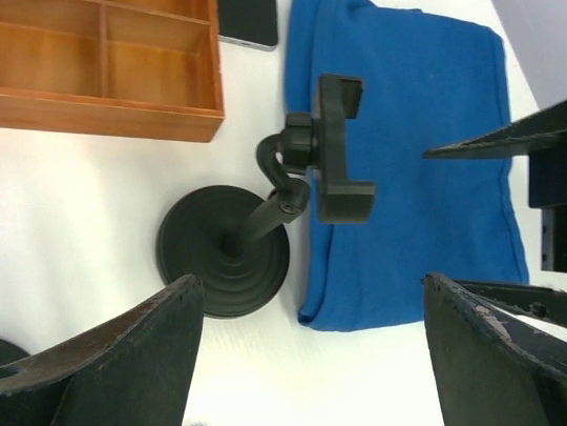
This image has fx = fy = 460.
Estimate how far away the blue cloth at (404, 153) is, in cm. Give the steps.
Real size ≈ 32.8 cm
Edge pixels: (396, 9), (415, 320)
Apparent size = √((415 - 396)² + (320 - 9)²) = 312 px
Depth = focal length × real size / apparent size = 460 × 32.8 / 312 = 48.4 cm
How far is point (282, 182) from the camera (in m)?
0.24
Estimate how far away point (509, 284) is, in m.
0.29
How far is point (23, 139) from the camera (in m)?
0.34
